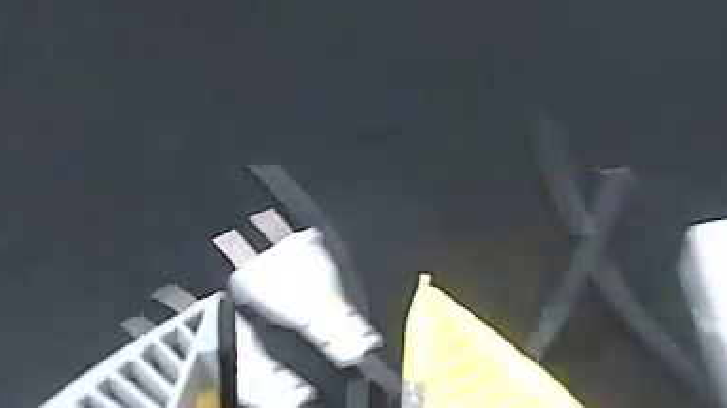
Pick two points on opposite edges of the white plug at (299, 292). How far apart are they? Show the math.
Real span ≈ 2.3 cm
Edges: (262, 314), (336, 271)
Span in pixels = √((336 - 262)² + (314 - 271)²) = 86 px
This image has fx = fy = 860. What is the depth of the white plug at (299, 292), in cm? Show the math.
Depth = focal length × real span / span in pixels = 860 × 2.3 / 86 = 23.0 cm
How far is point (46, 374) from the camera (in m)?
0.22
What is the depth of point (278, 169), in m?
0.27
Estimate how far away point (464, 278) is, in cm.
25.1
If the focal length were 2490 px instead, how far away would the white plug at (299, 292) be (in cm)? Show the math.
Depth = focal length × real span / span in pixels = 2490 × 2.3 / 86 = 66.6 cm
